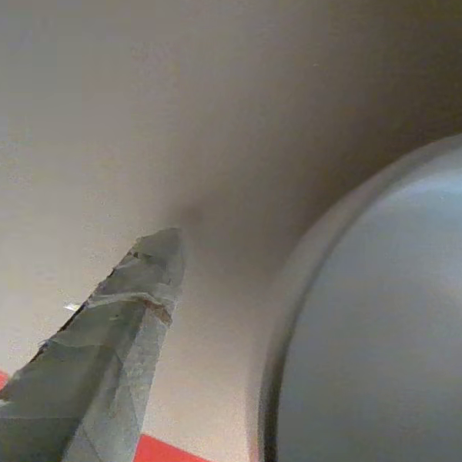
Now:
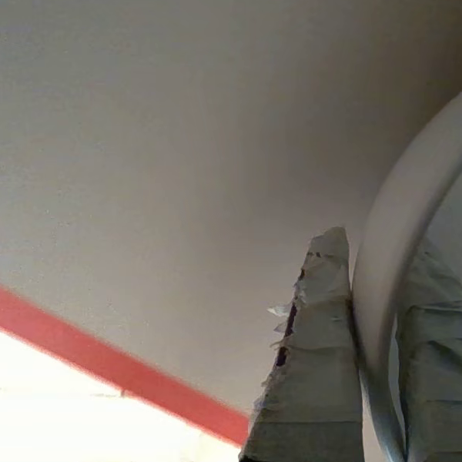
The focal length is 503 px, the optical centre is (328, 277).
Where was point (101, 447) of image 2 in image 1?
out of view
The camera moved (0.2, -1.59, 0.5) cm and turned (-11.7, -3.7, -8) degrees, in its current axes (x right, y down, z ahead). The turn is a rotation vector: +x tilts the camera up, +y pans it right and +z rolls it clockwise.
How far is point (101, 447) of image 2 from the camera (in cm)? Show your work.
Same point in image 1: out of view, so can't triangulate
Estimated depth ≈ 63.8 cm
